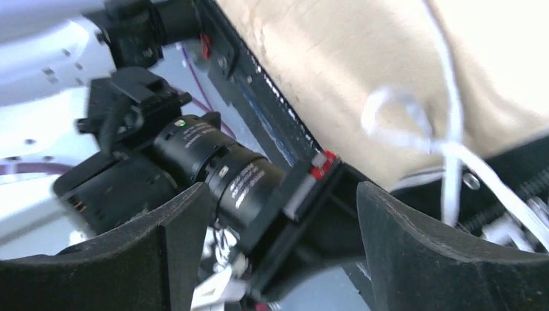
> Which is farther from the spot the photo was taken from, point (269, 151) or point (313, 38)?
point (269, 151)
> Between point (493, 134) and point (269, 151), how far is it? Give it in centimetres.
30.8 cm
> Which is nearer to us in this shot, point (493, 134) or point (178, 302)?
point (178, 302)
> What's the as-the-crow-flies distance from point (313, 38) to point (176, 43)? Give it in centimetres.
23.1 cm
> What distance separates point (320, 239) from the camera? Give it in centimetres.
20.2 cm
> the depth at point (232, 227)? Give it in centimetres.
21.7 cm
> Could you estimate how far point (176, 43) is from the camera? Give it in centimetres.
45.9 cm
